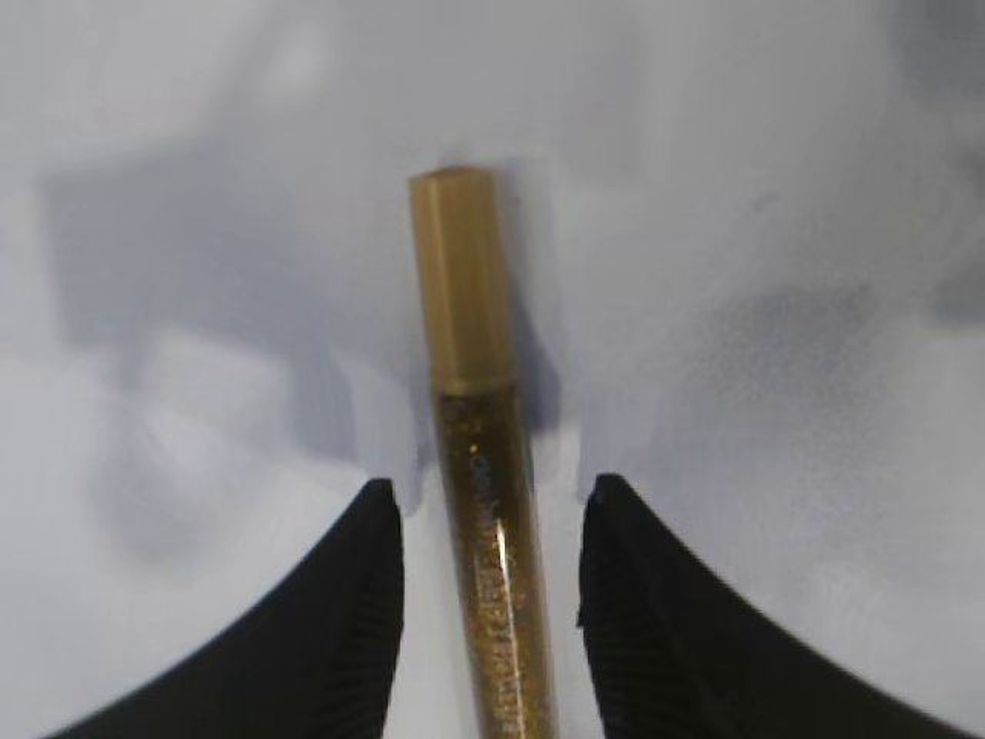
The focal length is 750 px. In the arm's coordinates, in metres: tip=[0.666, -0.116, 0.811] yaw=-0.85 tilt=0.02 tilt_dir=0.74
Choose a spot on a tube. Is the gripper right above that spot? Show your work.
Tube: at (460, 293)
Spot straight below the gripper: (488, 498)
Error right in the picture ≈ -0.004 m
Error up in the picture ≈ 0.034 m
Picture right, in the arm's axes = (cos(yaw), sin(yaw)) = (cos(-0.85), sin(-0.85)) = (0.660, -0.751)
Picture up, in the arm's axes = (-sin(yaw), cos(yaw)) = (0.751, 0.660)
Move = error right · picture right + error up · picture up = -0.004 · (0.660, -0.751) + 0.034 · (0.751, 0.660) = (0.023, 0.025) m
Goal = tip + move = (0.666, -0.116) + (0.023, 0.025) = (0.689, -0.091) m
Length of the move = √(0.023² + 0.025²) = 0.034 m
Lined up (within 0.02 m)? 0.034 ≥ 0.02, so no
